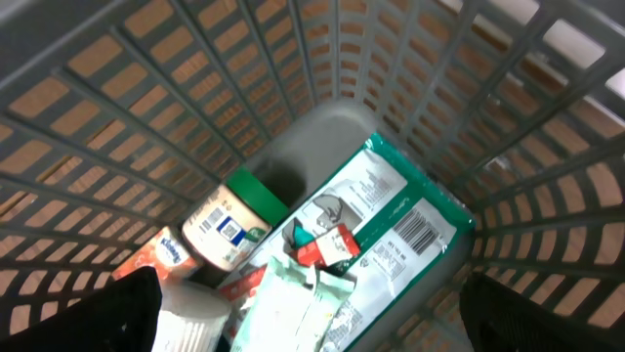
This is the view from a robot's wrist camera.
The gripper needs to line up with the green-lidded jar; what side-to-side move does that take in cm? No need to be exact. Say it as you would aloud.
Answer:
Eight centimetres left
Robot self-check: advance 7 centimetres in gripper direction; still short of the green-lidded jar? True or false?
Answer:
True
